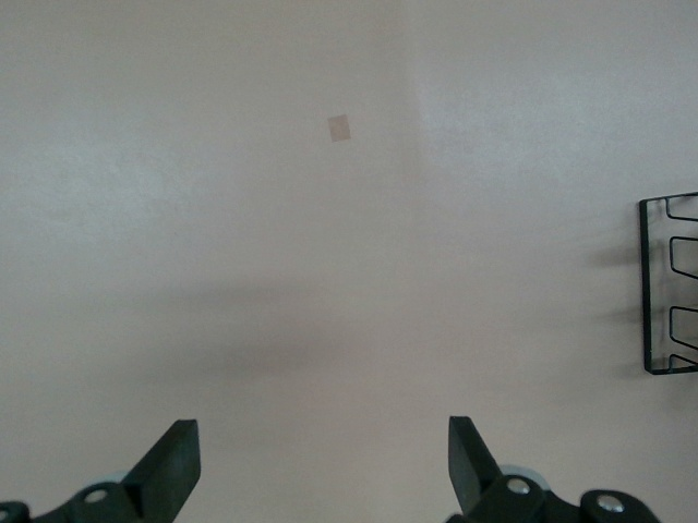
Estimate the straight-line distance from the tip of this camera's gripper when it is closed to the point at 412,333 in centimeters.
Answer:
40.2

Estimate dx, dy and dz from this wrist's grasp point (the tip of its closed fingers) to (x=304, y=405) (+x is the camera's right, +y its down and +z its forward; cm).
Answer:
(-5.5, 12.9, 41.2)

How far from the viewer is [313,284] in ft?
1.811

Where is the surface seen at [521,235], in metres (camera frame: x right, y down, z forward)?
(0.213, -0.038, 0.530)

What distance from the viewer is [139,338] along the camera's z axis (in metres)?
0.574

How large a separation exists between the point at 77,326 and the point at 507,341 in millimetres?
580

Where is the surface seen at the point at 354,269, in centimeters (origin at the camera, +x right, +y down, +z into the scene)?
(0.3, 0.4, 54.6)

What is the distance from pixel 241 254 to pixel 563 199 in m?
0.412

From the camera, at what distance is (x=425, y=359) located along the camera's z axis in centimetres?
55.9

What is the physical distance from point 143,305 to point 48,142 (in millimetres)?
242

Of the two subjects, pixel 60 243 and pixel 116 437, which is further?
pixel 116 437

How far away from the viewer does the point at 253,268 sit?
552 mm

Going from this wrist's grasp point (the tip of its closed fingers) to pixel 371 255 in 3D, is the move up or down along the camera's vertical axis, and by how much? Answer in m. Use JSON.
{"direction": "up", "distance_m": 0.076}

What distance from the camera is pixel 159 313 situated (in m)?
0.568

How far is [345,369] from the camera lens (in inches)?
22.30

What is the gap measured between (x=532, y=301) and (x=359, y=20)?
16.09 inches

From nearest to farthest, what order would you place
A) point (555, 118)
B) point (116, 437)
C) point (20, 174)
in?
point (555, 118) < point (20, 174) < point (116, 437)

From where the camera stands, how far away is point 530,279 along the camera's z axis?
0.538 m

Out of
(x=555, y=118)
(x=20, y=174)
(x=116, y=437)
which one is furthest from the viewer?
(x=116, y=437)

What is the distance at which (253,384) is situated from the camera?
0.576 metres

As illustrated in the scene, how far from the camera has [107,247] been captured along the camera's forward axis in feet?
1.829

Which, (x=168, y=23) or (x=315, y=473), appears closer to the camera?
(x=168, y=23)

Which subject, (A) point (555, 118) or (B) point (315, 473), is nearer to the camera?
(A) point (555, 118)

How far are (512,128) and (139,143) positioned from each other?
0.467 metres

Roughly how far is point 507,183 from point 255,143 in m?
0.318

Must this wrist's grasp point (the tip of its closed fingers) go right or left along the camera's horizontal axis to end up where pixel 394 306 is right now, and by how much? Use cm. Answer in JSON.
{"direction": "right", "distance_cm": 6.5}

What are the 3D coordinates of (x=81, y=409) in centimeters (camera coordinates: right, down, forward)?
(-38.4, 20.3, 59.3)
